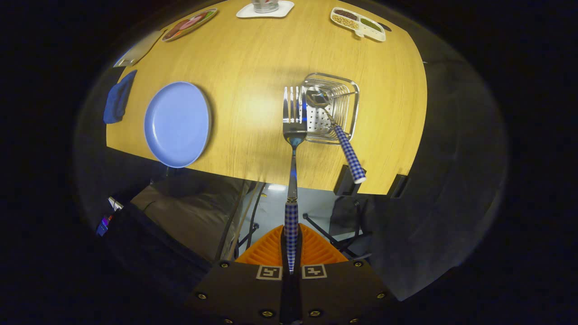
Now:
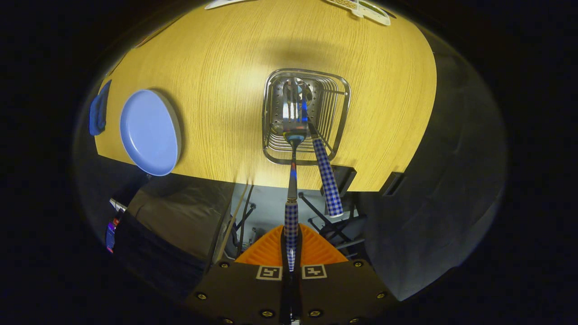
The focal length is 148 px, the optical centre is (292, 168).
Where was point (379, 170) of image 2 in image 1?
[385, 172]
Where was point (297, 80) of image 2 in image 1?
[315, 89]
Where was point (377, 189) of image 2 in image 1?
[385, 192]
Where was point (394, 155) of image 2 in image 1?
[397, 158]
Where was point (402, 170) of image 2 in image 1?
[405, 173]
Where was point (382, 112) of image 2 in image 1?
[383, 117]
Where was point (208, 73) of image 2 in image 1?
[244, 78]
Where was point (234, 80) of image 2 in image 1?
[266, 86]
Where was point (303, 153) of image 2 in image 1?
[319, 152]
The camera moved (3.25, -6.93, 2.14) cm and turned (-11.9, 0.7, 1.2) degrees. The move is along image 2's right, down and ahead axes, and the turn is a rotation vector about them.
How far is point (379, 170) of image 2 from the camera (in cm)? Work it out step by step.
Match in image 1: (385, 172)
Lens distortion: too large to triangulate
Depth by eye ≈ 30.9 cm
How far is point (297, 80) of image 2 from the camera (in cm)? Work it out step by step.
Match in image 1: (315, 89)
Lens distortion: too large to triangulate
Depth by eye ≈ 17.5 cm
